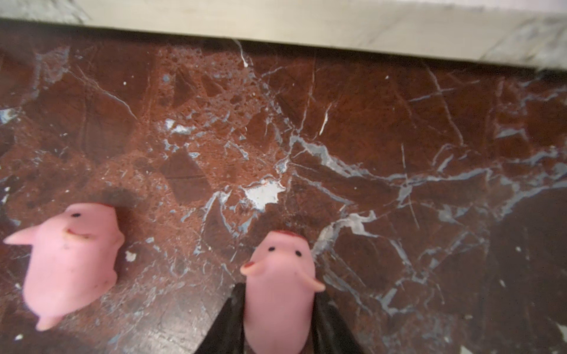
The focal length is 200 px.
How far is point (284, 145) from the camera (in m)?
0.117
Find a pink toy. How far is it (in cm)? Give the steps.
Pixel: (75, 242)
Edge pixels: (50, 218), (91, 302)
Size in pixels = sqrt((91 - 50)^2 + (302 - 218)^2) = 93 px
Real size: about 4.1 cm
Distance from the camera = focal length * real size / size in pixels = 200 * 4.1 / 93 = 8.8 cm
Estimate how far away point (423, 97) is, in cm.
11.9
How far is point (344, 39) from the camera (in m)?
0.066
